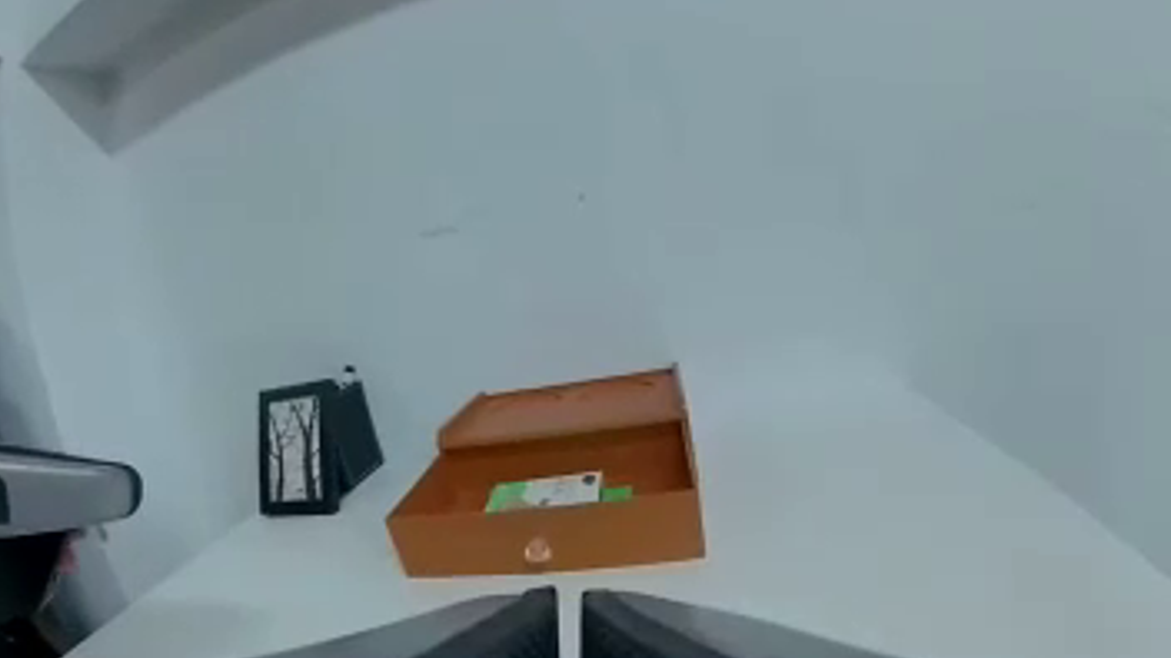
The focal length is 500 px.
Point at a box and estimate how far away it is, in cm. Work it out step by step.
Location: (620, 427)
Edge pixels: (406, 494), (694, 462)
Apparent span = sqrt((694 - 406)^2 + (494 - 462)^2) = 290 px
Real span ≈ 27.9 cm
Depth = focal length * real span / apparent span = 500 * 27.9 / 290 = 48.1 cm
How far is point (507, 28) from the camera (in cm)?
56.1
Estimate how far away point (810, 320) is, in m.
0.568
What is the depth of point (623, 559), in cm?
35.5
